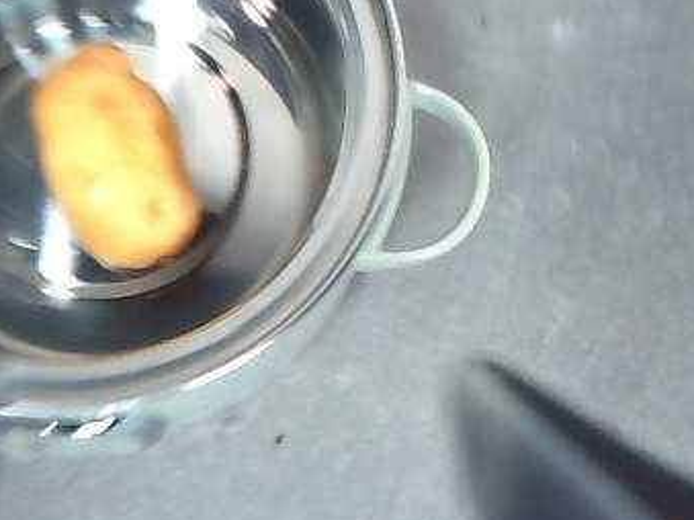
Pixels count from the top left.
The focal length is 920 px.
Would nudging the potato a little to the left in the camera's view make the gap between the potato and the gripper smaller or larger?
larger

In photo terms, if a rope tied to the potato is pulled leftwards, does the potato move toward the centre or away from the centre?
away from the centre

